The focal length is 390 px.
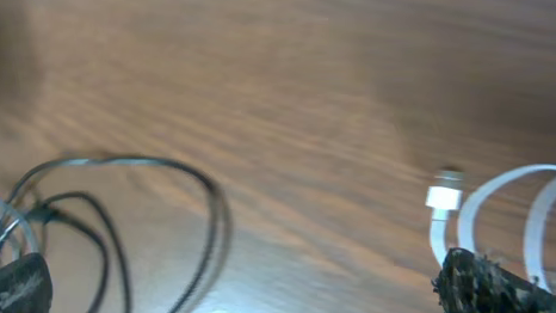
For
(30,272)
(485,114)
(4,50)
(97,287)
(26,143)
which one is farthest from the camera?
(4,50)

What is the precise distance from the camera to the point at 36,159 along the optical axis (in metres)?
0.356

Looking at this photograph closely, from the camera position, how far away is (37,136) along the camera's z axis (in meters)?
0.362

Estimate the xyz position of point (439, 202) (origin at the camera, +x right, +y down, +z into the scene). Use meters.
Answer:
(0.107, 0.031, 0.272)

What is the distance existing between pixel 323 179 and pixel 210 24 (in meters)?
0.172

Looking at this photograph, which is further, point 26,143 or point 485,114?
point 26,143

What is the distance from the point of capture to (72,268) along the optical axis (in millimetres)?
324

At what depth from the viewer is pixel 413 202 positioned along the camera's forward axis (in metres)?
0.275

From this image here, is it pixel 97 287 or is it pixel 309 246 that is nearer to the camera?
pixel 309 246

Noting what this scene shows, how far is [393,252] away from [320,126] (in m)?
0.104

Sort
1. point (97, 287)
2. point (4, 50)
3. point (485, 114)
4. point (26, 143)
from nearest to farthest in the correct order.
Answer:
point (485, 114), point (97, 287), point (26, 143), point (4, 50)

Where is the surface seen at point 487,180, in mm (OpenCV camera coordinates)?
(136, 16, 268)

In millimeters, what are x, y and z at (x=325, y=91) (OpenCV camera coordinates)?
(36, -50, 305)

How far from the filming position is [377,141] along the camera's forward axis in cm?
28.9

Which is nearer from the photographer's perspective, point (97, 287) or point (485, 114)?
point (485, 114)

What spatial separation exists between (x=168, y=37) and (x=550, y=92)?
0.975ft

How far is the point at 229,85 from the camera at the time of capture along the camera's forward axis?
0.325m

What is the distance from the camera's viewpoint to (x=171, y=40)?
1.141 feet

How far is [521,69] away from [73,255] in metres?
0.378

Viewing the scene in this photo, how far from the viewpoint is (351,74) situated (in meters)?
0.303

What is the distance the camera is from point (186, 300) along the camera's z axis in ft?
0.970

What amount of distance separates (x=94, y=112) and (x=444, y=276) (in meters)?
0.342

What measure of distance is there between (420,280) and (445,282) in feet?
0.624
